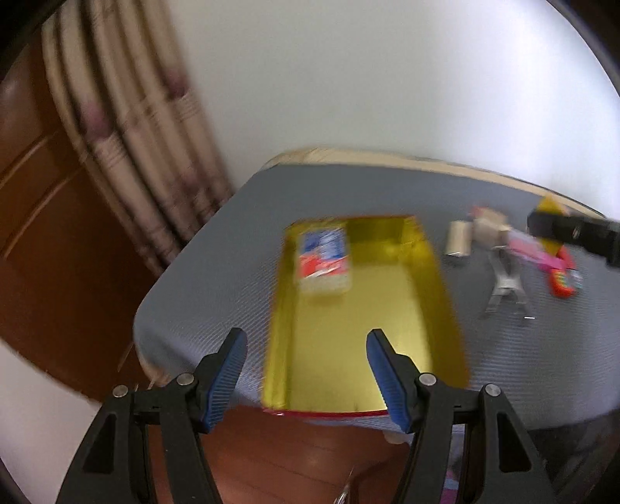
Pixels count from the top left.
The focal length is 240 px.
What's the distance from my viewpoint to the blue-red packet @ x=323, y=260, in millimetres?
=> 289 millimetres
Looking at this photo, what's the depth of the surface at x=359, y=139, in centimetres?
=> 58.6 centimetres
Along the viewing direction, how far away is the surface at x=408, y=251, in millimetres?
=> 316 millimetres
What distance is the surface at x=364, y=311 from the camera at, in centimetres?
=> 28.0 centimetres
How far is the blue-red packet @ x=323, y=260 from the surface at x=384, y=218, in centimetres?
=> 10.6 centimetres
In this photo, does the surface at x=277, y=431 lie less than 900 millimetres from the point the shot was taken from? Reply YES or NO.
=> YES
